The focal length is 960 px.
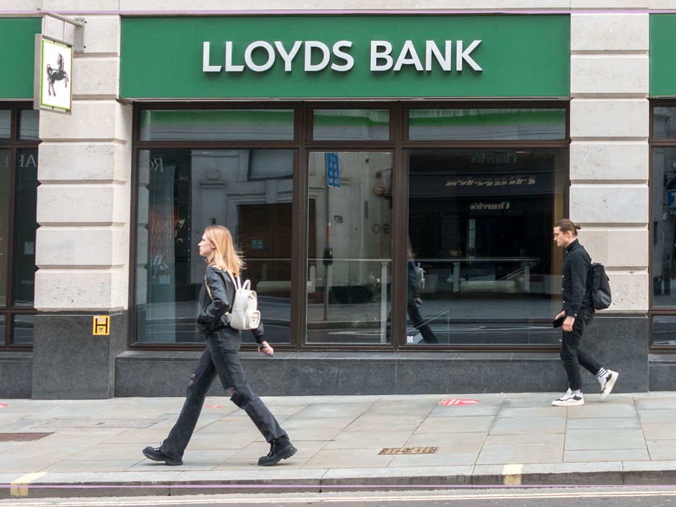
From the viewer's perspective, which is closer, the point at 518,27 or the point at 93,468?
the point at 93,468

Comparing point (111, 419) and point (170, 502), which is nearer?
point (170, 502)

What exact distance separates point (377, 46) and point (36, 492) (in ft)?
21.5

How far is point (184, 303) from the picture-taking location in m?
12.2

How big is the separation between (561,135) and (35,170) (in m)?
6.63

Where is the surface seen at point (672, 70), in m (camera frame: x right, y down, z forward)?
(3.90, -2.13, 11.19)

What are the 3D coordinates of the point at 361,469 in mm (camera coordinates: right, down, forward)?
(183, 1703, 7576)

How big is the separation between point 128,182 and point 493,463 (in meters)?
6.46

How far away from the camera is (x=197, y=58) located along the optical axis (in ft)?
38.3

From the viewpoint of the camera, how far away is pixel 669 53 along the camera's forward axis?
441 inches

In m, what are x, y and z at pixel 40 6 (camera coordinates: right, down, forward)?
(-3.69, -3.07, 11.84)

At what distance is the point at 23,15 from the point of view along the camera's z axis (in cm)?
1180

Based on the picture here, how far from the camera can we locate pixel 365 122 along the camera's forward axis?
39.1 ft

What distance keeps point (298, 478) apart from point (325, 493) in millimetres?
287

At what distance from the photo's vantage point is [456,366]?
37.5ft

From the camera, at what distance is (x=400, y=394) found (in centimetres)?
1147

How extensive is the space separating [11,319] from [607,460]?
7.96 m

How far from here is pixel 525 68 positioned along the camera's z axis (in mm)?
11320

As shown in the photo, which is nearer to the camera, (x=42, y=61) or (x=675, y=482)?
(x=675, y=482)

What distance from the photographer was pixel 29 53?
38.7ft

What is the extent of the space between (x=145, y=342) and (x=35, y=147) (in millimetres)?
2869
